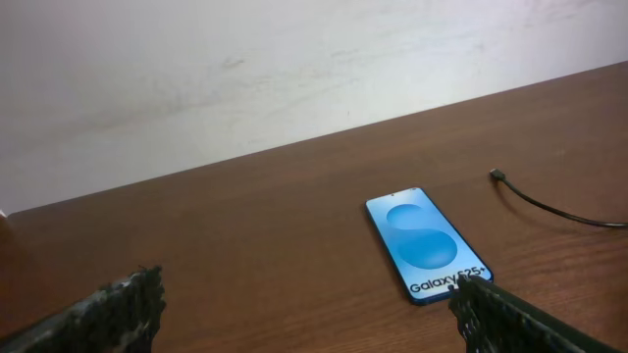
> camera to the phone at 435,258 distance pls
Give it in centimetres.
I'd estimate 31cm.
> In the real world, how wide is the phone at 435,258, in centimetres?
Something like 7cm.
